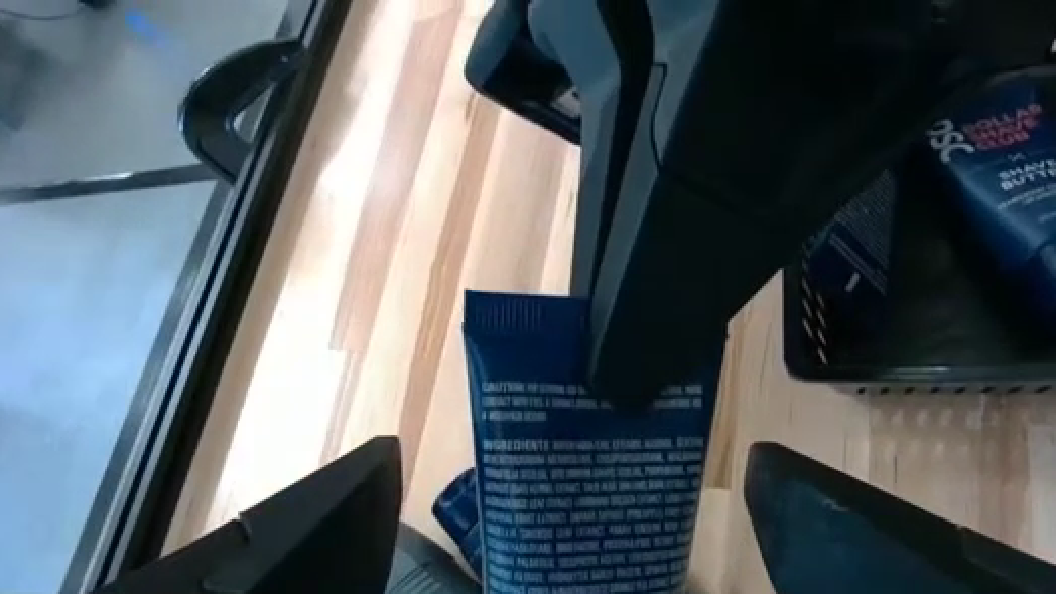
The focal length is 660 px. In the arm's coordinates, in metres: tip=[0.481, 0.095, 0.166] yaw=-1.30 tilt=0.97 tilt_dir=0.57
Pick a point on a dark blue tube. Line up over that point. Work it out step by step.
Dark blue tube: at (593, 526)
Where the gripper would land: (575, 481)
Error right in the picture ≈ 0.004 m
Error up in the picture ≈ -0.009 m
Picture right, in the arm's axes = (cos(yaw), sin(yaw)) = (cos(-1.30), sin(-1.30)) = (0.267, -0.964)
Picture up, in the arm's axes = (-sin(yaw), cos(yaw)) = (0.964, 0.267)
Move = error right × picture right + error up × picture up = 0.004 × (0.267, -0.964) + (-0.009) × (0.964, 0.267) = (-0.008, -0.006) m
Target = tip + move = (0.481, 0.095) + (-0.008, -0.006) = (0.473, 0.089) m
Length of the move = √((-0.008)² + (-0.006)²) = 0.010 m
Lined up already (within 0.02 m)? 0.010 < 0.02, so yes
